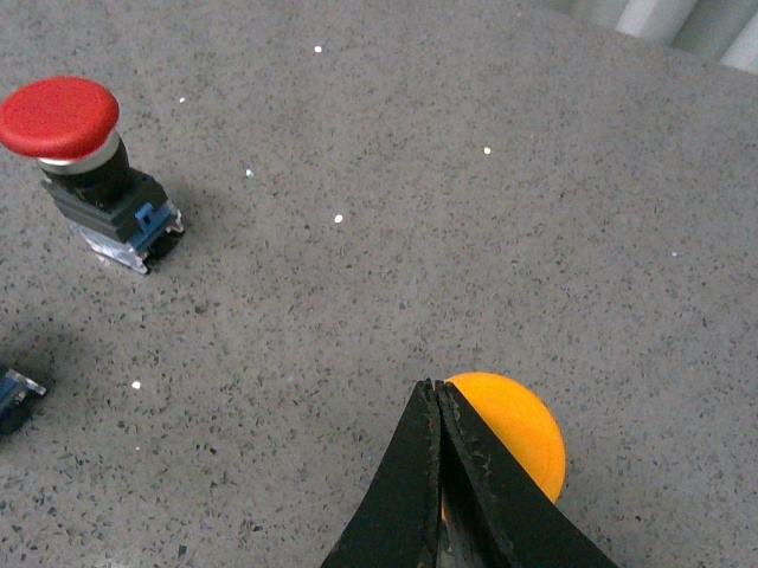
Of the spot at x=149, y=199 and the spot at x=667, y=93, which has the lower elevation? The spot at x=667, y=93 is lower.
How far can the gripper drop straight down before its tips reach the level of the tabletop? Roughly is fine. The drop is 9 centimetres.
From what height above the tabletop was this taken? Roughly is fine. The camera is at 19 centimetres.
